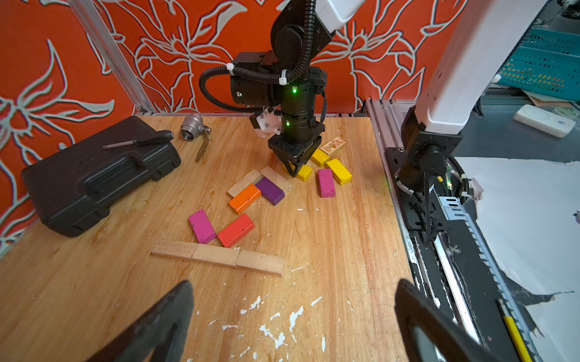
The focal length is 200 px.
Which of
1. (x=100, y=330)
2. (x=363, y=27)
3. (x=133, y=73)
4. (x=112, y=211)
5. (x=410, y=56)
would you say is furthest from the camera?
(x=133, y=73)

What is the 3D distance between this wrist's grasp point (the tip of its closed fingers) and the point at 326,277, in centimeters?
25.2

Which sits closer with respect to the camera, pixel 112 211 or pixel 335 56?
pixel 112 211

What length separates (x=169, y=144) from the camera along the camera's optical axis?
0.447m

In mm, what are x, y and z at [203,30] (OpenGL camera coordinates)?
(-241, 361, -543)

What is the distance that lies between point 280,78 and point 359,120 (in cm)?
36.1

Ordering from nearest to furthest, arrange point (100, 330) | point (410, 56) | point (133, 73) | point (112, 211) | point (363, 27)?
point (100, 330), point (112, 211), point (363, 27), point (410, 56), point (133, 73)

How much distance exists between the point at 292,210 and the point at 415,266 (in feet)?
0.729

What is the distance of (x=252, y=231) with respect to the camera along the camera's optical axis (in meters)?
0.376

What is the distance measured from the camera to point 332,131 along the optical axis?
54.9 cm

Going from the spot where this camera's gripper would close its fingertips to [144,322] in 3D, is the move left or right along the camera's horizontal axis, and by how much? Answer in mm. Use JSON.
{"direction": "left", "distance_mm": 50}

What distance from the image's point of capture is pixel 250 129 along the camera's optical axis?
57.1cm

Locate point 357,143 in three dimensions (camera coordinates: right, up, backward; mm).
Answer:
(161, 73, -514)

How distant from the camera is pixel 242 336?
277 mm

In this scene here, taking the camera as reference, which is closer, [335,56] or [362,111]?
[335,56]

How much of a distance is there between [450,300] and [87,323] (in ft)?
1.731

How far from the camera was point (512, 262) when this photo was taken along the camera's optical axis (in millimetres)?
322

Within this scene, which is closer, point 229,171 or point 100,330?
point 100,330

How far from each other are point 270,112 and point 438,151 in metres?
0.289

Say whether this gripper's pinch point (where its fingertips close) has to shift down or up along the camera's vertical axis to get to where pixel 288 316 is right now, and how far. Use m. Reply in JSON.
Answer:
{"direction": "down", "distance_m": 0.139}

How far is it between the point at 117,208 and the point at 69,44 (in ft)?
1.339

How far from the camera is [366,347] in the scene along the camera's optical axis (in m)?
0.265

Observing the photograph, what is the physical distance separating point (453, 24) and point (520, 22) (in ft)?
1.246

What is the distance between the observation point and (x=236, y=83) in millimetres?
306

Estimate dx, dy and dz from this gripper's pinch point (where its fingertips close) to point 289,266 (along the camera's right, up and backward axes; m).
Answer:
(-0.007, -0.090, -0.238)

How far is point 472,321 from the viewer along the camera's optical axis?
0.279 m

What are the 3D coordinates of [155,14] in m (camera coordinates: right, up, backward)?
(-0.357, 0.385, -0.523)
